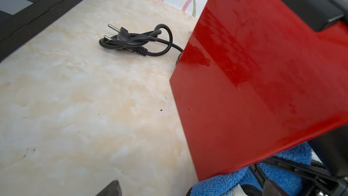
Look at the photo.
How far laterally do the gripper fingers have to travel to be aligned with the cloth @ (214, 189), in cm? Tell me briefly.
Measured left/right from the fingertips, the cloth @ (214, 189) sits 2.2 cm right.
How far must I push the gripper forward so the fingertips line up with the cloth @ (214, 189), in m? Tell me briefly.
The approach-axis offset between the TCP and the cloth @ (214, 189) is 0.035 m.
